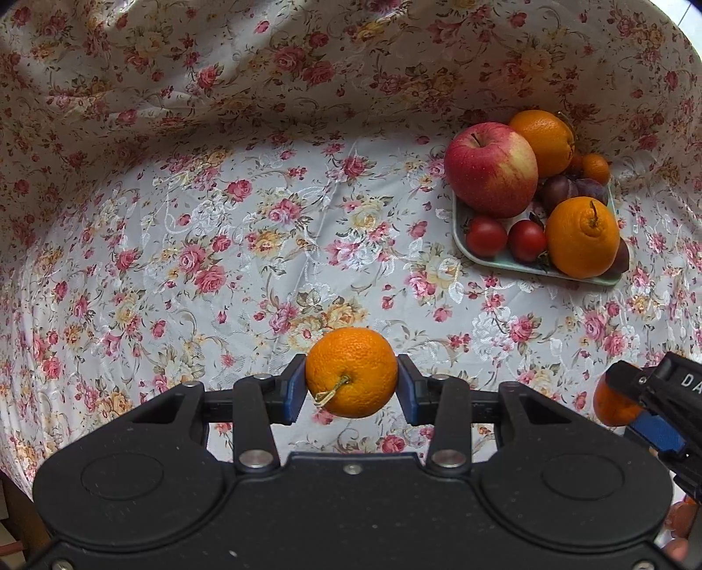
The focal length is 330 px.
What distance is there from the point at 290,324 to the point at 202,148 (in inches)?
8.45

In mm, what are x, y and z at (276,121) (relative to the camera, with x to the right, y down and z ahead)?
(-81, -172, 304)

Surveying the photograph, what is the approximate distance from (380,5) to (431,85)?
86 mm

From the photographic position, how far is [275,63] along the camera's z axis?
22.6 centimetres

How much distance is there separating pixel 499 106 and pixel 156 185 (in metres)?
0.350

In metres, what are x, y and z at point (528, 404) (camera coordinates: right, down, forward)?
(0.052, 0.036, 0.084)

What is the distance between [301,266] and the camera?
0.253 metres

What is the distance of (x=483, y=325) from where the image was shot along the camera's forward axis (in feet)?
0.779

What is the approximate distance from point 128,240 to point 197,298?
0.113 metres

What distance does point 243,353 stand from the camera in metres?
0.237

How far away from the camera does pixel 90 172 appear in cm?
29.7

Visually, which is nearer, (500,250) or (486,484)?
(486,484)

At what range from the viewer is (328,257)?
257 mm

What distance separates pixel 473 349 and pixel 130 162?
1.348ft

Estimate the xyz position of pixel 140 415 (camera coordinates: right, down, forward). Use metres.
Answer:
(-0.058, 0.035, 0.070)

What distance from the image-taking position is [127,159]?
303mm

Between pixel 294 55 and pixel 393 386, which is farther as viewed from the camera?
pixel 294 55

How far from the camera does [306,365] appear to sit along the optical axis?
130 millimetres

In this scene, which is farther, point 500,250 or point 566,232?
point 500,250

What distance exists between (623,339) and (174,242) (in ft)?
1.399

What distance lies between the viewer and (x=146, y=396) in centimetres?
22.5

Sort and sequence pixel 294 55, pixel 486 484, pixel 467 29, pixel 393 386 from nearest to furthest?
pixel 486 484 < pixel 393 386 < pixel 467 29 < pixel 294 55

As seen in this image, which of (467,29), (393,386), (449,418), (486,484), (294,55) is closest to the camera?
(486,484)
